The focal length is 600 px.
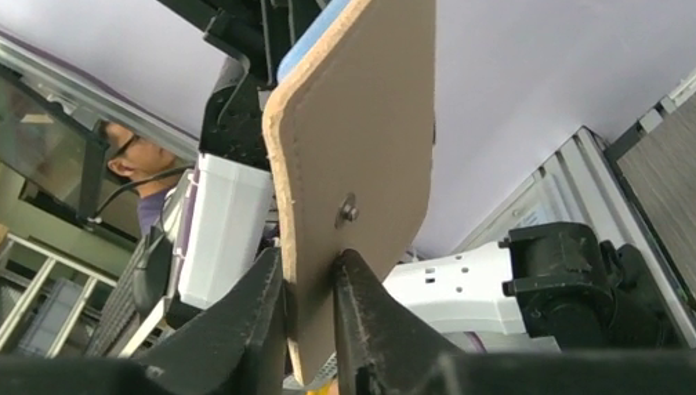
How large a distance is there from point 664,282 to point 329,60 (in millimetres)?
518

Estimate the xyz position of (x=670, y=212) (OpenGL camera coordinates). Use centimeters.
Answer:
(30.1, -1.3, -57.1)

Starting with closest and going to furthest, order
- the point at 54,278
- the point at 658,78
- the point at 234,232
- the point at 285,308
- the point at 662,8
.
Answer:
the point at 285,308 < the point at 234,232 < the point at 662,8 < the point at 658,78 < the point at 54,278

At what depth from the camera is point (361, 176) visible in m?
0.140

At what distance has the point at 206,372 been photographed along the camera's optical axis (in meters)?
0.073

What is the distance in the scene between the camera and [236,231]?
44.0 cm

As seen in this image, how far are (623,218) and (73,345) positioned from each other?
4.064m

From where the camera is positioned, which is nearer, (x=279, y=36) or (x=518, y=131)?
(x=279, y=36)

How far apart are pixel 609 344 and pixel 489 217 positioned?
0.384 m

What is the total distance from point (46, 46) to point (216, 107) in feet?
1.503

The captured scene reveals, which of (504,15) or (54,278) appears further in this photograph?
(54,278)

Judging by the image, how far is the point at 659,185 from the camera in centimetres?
60.0

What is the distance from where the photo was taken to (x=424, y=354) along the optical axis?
0.082 meters

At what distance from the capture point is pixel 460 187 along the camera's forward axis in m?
0.824

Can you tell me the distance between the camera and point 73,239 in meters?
4.144

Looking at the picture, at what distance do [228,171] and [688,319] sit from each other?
0.390 metres

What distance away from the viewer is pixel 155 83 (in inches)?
28.39

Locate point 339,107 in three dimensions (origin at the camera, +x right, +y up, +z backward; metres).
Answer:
(-0.002, 0.018, -0.120)

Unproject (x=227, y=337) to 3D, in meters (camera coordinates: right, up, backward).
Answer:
(-0.018, -0.020, -0.087)

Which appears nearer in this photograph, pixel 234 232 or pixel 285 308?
pixel 285 308

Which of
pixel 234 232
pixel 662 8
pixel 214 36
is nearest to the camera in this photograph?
pixel 214 36

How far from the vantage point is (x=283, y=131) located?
107mm

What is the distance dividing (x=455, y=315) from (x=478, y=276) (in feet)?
0.121
